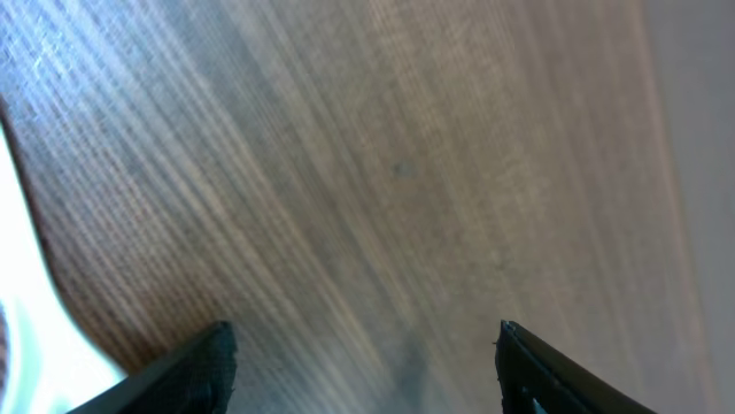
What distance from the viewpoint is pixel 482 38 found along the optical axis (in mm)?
154

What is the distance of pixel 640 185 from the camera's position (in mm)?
228

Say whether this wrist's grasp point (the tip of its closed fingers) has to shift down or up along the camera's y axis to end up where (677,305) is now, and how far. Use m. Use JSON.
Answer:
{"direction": "down", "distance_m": 0.034}

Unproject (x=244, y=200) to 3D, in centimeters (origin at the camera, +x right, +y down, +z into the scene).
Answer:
(-3.5, -0.2, 10.4)

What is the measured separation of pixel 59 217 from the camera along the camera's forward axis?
0.083m

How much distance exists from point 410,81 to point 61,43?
0.324 feet

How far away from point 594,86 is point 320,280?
0.182 meters

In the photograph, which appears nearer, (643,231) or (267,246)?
(267,246)

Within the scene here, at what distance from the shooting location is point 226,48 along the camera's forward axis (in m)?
0.101

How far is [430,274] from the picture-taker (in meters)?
0.140

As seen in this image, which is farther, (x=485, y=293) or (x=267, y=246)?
(x=485, y=293)

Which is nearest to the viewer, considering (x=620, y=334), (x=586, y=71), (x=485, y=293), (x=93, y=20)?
(x=93, y=20)

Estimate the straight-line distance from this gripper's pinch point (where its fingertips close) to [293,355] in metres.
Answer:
0.029

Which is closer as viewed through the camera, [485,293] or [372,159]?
[372,159]

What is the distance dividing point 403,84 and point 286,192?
0.058 m

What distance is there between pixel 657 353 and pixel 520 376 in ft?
0.764

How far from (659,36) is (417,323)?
0.229 metres

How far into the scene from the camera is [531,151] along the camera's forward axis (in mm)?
171

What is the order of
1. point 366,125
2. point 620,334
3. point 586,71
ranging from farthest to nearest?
point 620,334
point 586,71
point 366,125

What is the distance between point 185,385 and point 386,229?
0.076m

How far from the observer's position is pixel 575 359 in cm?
19.3

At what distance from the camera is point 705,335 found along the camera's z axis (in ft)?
0.939

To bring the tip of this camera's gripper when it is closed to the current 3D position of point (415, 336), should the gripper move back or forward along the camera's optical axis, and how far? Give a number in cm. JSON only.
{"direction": "forward", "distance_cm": 4.1}

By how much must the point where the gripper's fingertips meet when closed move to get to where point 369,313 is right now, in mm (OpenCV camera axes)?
(1, 2, 31)

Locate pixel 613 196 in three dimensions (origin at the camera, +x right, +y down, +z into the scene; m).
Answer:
(0.141, -0.007, 0.212)

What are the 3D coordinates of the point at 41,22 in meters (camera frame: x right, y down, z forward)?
(-0.071, -0.041, 0.081)

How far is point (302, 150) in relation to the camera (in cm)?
11.3
